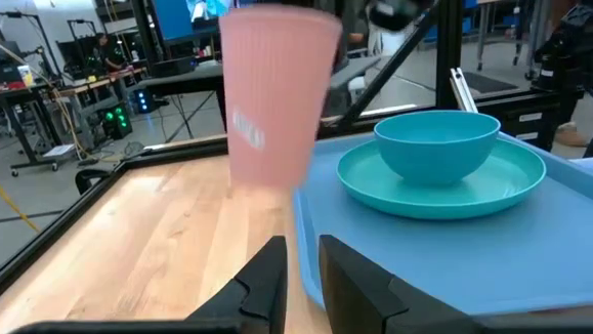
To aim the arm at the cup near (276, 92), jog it 0.006 m to the left and 0.041 m up.
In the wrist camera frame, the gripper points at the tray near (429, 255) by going down.
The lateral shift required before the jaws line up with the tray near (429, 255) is 0.153 m to the right.
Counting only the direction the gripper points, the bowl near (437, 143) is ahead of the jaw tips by 0.260 m.
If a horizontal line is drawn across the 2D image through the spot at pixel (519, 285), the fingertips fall above it.
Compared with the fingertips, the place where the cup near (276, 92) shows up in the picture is higher.
